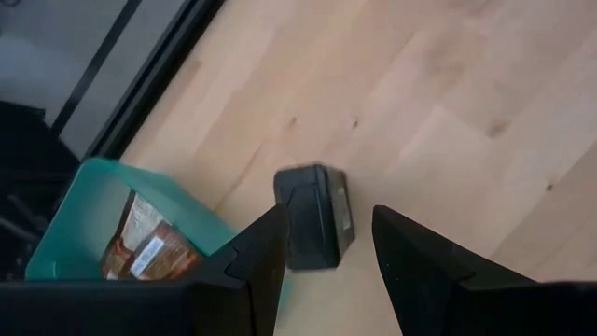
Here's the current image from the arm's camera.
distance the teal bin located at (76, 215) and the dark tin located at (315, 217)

20.2 cm.

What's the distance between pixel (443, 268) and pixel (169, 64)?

28.0 cm.

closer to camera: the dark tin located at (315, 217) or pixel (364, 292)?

The dark tin located at (315, 217).

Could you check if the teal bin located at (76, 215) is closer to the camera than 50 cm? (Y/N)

Y.

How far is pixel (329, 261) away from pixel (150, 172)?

18.4 cm.

